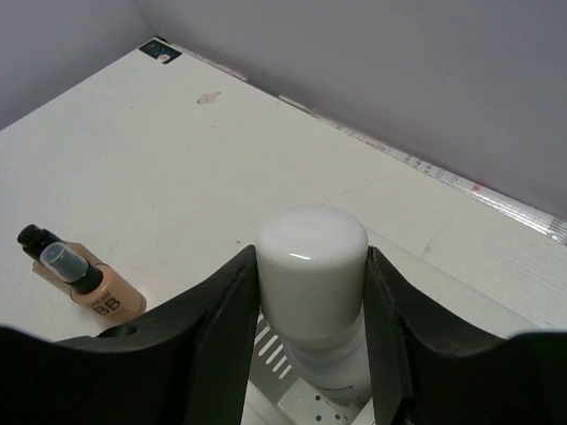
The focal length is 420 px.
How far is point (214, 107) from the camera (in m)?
0.554
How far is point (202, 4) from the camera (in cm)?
56.6
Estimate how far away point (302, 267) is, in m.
0.116
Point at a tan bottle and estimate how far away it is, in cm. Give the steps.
Position in the image: (100, 289)
Opposite edges: (80, 303), (102, 264)
Apparent size = sqrt((102 - 80)**2 + (303 - 264)**2) = 45 px
Actual size ~ 3.4 cm
Depth = focal length * actual size / apparent size = 420 * 3.4 / 45 = 31.7 cm
